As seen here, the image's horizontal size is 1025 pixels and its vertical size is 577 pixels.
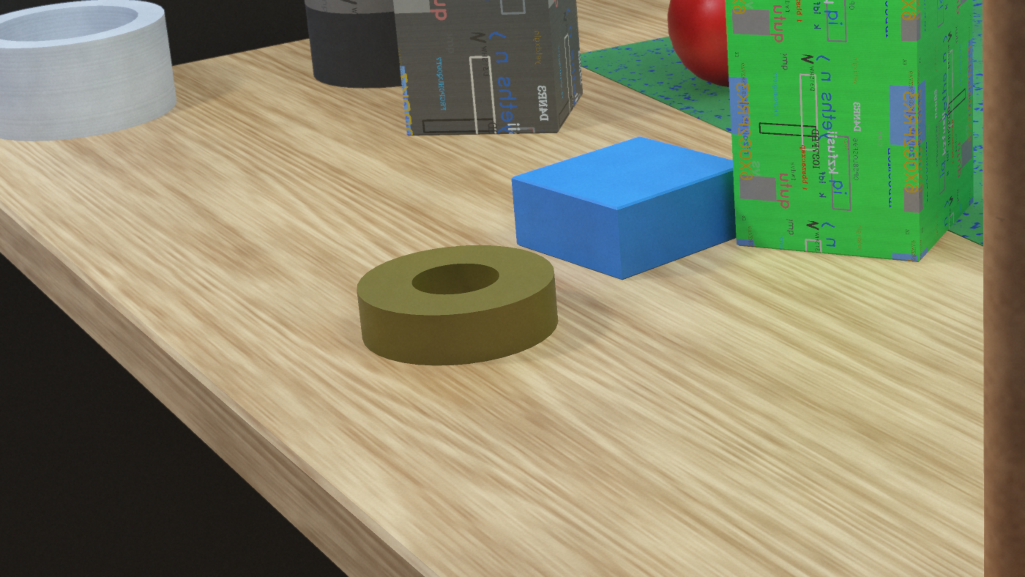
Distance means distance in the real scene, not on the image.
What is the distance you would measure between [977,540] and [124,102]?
60.0 centimetres

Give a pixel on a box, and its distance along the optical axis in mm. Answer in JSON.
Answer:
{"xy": [626, 206], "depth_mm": 792}

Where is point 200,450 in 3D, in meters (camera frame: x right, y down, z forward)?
(-0.206, 0.107, 1.392)

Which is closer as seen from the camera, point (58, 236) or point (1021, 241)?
point (1021, 241)

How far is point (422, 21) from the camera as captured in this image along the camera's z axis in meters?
0.987

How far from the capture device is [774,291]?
77.7 centimetres

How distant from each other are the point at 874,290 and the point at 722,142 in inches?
8.04

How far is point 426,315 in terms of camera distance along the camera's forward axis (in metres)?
0.730

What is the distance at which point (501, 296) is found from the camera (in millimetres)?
740

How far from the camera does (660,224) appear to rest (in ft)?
2.644

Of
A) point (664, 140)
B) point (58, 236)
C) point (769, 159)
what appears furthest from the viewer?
point (664, 140)

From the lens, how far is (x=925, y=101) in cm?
77.7

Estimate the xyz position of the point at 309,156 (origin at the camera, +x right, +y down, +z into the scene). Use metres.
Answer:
(-0.096, -0.062, 0.992)

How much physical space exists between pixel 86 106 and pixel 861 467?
1.789 feet

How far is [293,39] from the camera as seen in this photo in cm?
134.3

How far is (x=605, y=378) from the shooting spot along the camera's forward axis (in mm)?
713

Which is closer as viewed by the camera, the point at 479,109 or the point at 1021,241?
the point at 1021,241

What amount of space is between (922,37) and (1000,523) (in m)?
0.338
